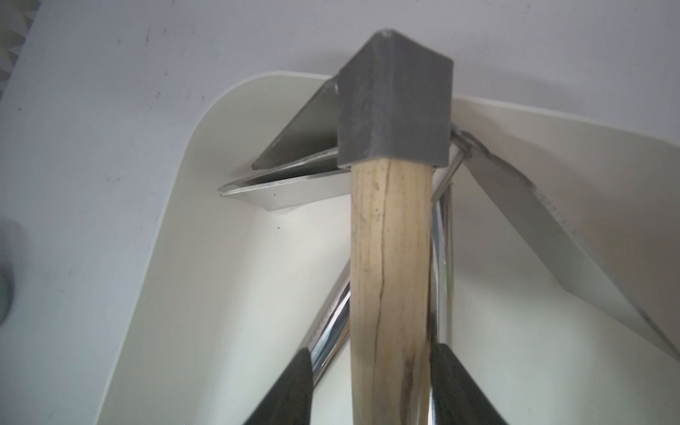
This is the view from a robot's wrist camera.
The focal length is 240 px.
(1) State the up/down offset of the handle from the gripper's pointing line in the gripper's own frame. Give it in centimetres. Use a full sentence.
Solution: The up/down offset of the handle from the tool axis, in the gripper frame, is 6.5 centimeters up.
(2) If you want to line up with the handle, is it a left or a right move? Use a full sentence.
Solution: In this image, the handle sits on the gripper's right.
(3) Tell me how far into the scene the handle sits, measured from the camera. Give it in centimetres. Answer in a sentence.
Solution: The camera's distance to the handle comes out to 7.1 centimeters.
